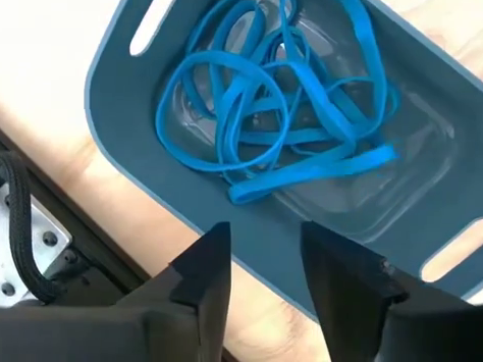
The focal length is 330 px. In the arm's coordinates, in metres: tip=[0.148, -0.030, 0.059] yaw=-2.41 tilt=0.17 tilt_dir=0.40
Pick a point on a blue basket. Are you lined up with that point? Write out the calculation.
Blue basket: at (211, 200)
Going straight down, the gripper lands at: (271, 194)
Gap right in the image ≈ -0.025 m
Gap up in the image ≈ 0.000 m
Image right, in the arm's axes = (cos(yaw), sin(yaw)) = (cos(-2.41), sin(-2.41)) = (-0.744, -0.668)
Image up, in the arm's axes = (-sin(yaw), cos(yaw)) = (0.668, -0.744)
Move = gap right × image right + gap up × image up = -0.025 × (-0.744, -0.668) + 0.000 × (0.668, -0.744) = (0.019, 0.017) m
Goal = tip + move = (0.148, -0.030) + (0.019, 0.017) = (0.167, -0.013) m
Distance to move = √(0.019² + 0.017²) = 0.025 m
Lined up (within 0.02 m)? 0.025 ≥ 0.02, so no
